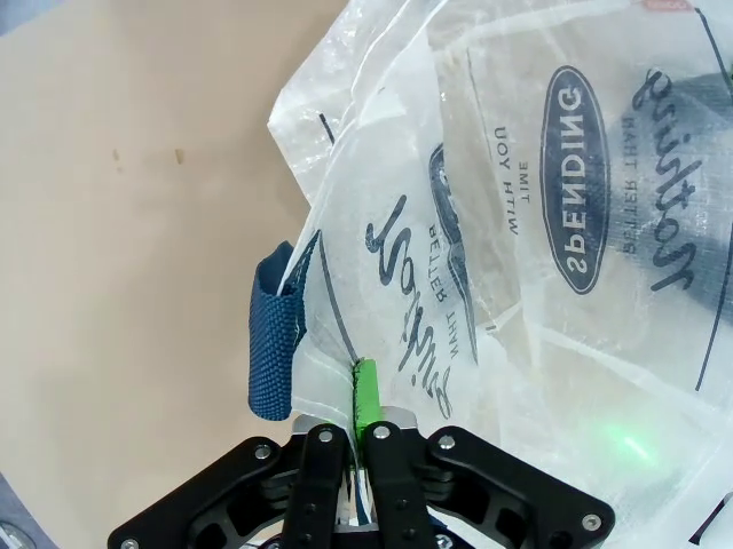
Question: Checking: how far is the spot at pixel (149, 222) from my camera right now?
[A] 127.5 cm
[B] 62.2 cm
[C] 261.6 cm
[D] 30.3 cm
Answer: [D]

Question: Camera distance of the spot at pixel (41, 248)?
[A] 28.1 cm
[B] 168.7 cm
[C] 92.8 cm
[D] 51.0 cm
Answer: [A]

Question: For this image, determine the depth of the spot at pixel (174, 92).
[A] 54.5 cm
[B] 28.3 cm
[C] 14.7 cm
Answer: [B]

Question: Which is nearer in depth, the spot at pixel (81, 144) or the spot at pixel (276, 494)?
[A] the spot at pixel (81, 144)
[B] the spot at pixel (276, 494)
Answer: [B]

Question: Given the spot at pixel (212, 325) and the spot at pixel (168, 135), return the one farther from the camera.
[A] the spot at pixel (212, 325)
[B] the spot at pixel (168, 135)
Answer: [A]

